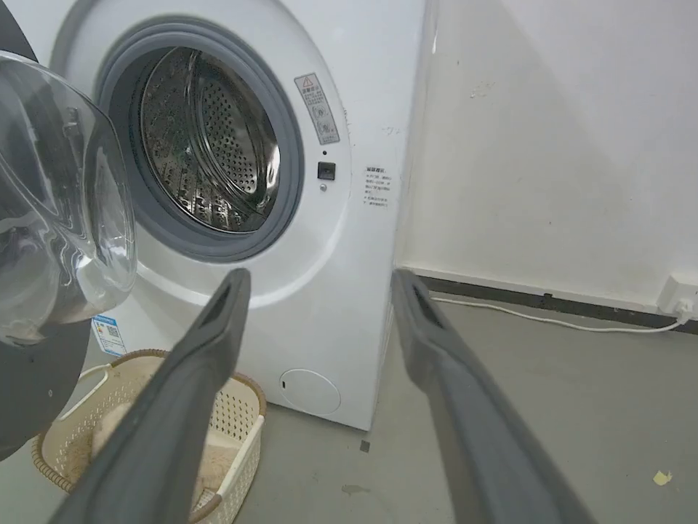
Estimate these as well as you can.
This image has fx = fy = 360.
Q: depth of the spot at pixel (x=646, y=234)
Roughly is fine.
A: Looks like 90 cm.
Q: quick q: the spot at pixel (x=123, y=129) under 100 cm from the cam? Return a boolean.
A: True
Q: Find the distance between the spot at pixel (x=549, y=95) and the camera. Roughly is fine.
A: About 81 cm from the camera.
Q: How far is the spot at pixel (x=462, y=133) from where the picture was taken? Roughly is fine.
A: The camera is 88 cm from the spot at pixel (x=462, y=133).
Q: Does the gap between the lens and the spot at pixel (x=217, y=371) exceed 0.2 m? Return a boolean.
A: False
